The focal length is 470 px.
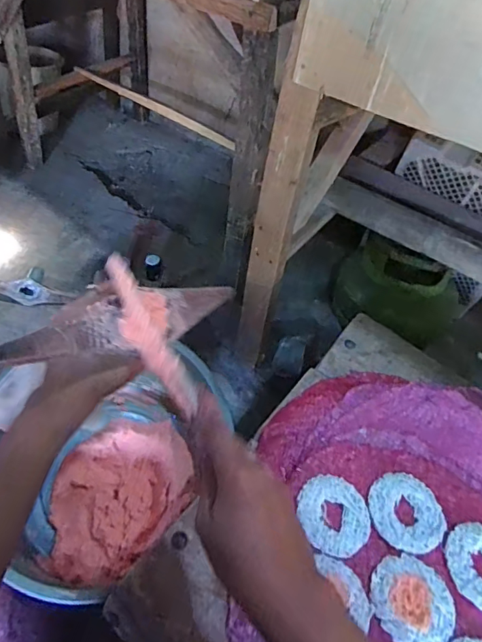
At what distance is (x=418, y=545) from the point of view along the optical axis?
0.58 meters

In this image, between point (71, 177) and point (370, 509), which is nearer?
point (370, 509)

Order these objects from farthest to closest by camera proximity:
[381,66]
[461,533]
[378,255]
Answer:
[378,255], [461,533], [381,66]

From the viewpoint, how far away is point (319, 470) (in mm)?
613

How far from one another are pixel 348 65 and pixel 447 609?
0.60 m

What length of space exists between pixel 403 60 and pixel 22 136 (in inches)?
48.55

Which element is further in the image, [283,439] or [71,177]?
[71,177]

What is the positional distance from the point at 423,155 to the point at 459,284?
357mm

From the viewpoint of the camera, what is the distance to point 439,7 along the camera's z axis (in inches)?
18.01

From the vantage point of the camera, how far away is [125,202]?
1.42 metres

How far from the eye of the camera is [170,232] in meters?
1.34

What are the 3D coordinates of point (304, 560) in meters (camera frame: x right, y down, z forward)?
(0.042, 0.159, 0.354)

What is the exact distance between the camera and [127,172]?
5.118 ft

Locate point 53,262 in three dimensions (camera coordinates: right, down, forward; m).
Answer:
(-0.491, -0.156, 1.193)

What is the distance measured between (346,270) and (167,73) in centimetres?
98.9

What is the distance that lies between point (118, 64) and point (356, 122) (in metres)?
1.22

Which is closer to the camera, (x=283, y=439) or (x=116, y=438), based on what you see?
(x=283, y=439)

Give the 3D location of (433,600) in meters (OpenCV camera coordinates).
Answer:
(0.194, 0.279, 0.549)

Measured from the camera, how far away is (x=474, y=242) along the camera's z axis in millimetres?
867

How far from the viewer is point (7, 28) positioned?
3.573 ft

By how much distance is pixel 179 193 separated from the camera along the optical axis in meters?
1.52

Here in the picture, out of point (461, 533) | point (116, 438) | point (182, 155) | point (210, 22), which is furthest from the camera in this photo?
point (182, 155)

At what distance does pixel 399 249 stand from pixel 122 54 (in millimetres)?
1331
